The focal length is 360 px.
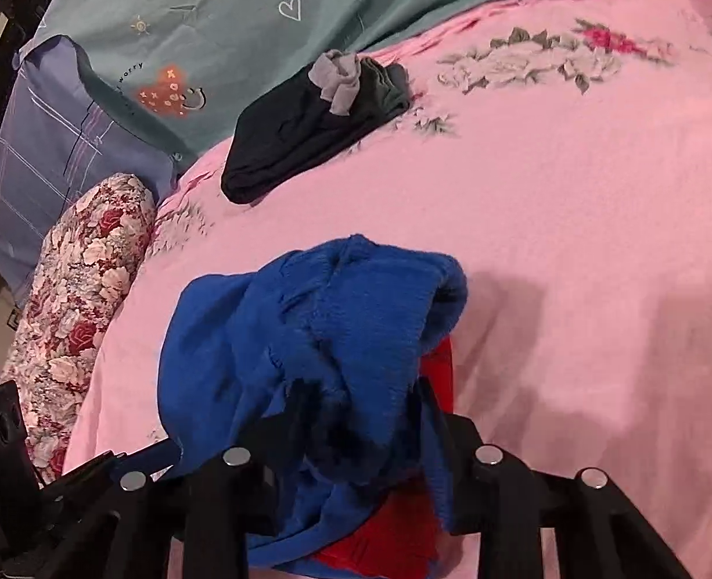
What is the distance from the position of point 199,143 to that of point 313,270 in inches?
30.85

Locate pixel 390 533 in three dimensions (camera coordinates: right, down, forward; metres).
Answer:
(0.012, 0.087, 0.106)

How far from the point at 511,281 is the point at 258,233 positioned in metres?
0.297

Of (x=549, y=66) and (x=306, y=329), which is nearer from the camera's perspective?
(x=306, y=329)

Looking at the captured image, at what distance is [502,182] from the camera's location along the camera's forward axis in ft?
0.740

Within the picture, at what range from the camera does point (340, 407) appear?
10.7 centimetres

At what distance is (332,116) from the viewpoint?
360mm

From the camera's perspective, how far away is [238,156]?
0.427 meters

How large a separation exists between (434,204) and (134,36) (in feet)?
2.393

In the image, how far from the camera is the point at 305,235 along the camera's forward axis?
330mm

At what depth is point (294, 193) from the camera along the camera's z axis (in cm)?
39.8

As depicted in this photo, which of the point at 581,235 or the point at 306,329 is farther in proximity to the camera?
the point at 581,235

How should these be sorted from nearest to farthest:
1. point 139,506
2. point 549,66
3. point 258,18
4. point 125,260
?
point 139,506 < point 549,66 < point 258,18 < point 125,260

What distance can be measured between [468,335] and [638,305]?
89mm

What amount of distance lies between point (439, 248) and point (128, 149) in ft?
2.681

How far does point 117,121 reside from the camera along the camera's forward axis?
23.54 inches

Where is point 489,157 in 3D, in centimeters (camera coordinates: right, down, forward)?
(10.1, -10.1, 24.6)

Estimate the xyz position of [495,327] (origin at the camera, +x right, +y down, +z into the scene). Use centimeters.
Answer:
(6.9, 1.9, 16.8)

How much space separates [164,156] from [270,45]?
0.360 m

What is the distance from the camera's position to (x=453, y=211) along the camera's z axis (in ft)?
0.776

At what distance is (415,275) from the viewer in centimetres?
11.5

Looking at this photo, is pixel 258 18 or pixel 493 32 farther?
pixel 258 18

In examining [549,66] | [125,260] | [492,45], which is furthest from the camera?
[125,260]
